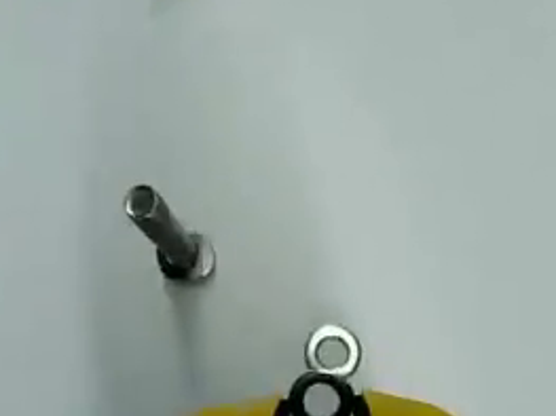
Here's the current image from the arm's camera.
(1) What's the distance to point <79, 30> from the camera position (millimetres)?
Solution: ~203 mm
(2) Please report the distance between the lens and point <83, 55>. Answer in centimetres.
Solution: ~19.7 cm
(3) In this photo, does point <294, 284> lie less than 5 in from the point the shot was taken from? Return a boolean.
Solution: false
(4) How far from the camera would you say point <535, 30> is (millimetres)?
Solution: ~204 mm
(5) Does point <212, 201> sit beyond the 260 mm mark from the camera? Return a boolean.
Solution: false
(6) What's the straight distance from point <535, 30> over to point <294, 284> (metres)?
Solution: ~0.190 m
